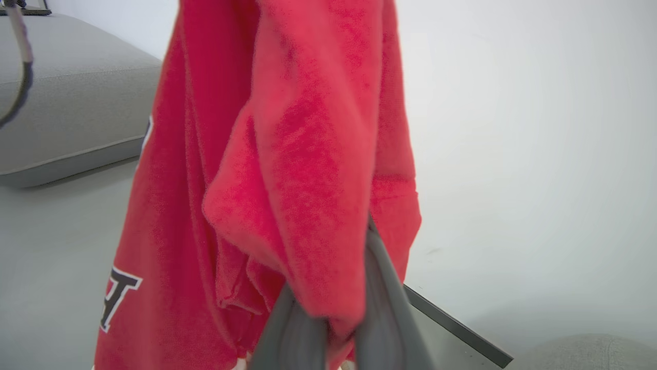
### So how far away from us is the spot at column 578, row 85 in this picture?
29.4cm

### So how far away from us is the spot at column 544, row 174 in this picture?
34.2cm

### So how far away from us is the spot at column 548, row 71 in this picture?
30.3cm

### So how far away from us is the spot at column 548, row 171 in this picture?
33.8cm

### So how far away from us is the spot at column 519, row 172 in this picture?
35.7cm

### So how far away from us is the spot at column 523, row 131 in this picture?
33.6cm

